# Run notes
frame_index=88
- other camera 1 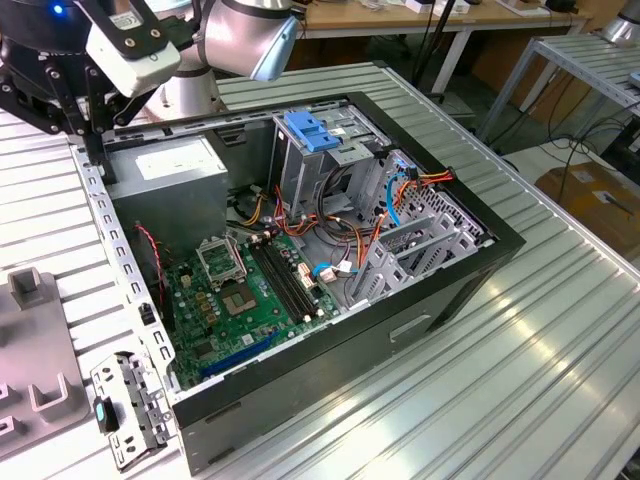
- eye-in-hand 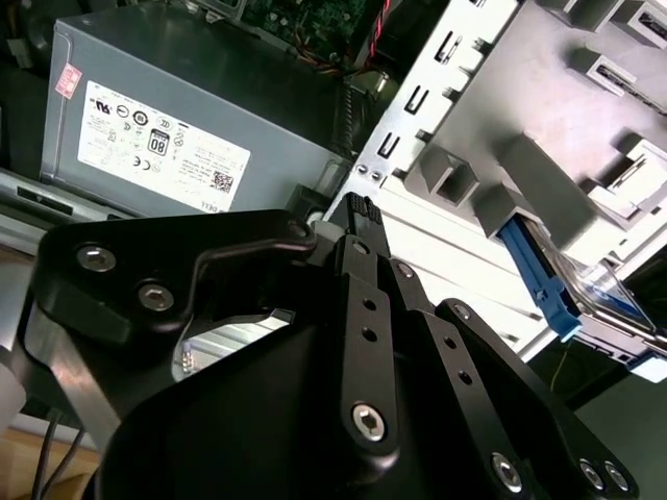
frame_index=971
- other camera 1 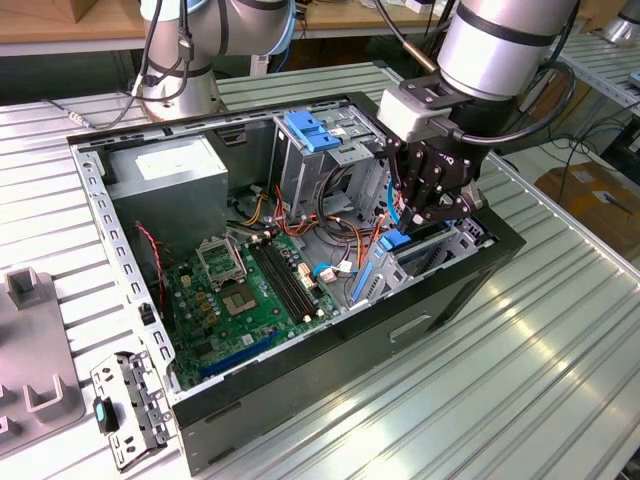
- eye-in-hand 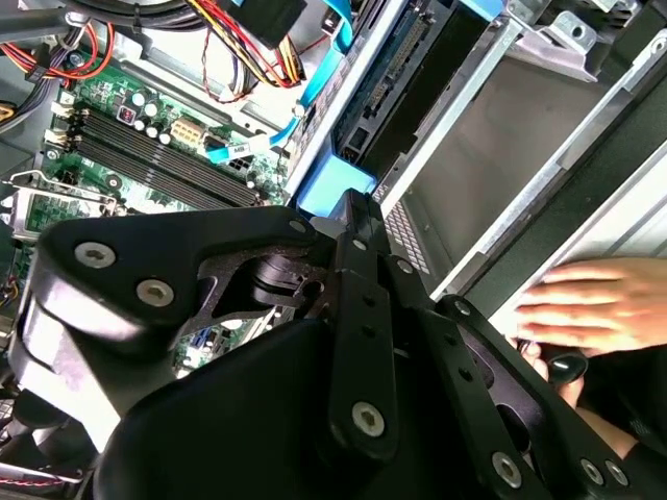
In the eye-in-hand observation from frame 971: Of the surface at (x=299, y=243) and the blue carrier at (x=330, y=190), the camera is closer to the surface at (x=299, y=243).
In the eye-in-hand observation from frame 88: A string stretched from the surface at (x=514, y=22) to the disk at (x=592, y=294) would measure 203 millimeters.
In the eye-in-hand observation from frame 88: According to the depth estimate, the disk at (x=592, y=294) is 285 millimeters from the camera.
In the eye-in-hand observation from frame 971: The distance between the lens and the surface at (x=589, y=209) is 157 millimeters.
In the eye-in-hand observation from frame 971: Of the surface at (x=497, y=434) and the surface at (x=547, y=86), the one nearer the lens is the surface at (x=497, y=434).
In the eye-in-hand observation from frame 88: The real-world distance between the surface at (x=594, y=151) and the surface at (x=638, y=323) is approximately 150 millimeters.
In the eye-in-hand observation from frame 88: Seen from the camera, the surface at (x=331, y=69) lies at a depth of 304 millimeters.
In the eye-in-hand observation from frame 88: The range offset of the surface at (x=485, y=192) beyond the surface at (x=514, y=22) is 79 millimeters.
